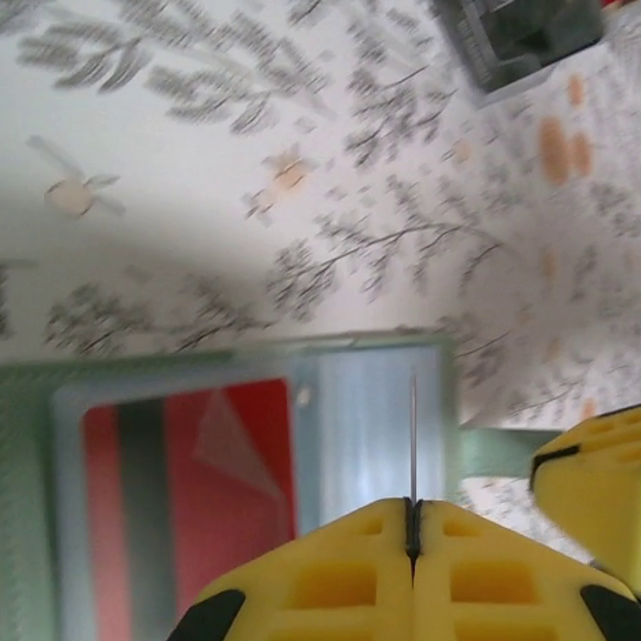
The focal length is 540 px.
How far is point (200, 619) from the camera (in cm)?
5.7
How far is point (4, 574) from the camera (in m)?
0.108
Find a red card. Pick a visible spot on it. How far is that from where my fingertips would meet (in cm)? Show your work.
Where the fingertips would meet: pixel (412, 528), depth ≈ 9.4 cm
Red card: pixel (190, 469), depth ≈ 12.9 cm
Ahead = object depth - fingertip depth = 12.9 - 9.4 = 3.5 cm
Right of the fingertips ≈ -5.3 cm
Down from the fingertips ≈ -0.1 cm
Total distance = √(ahead² + right² + down²) = √(3.5² + (-5.3)² + (-0.1)²) = 6.4 cm
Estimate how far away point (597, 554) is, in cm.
15.1
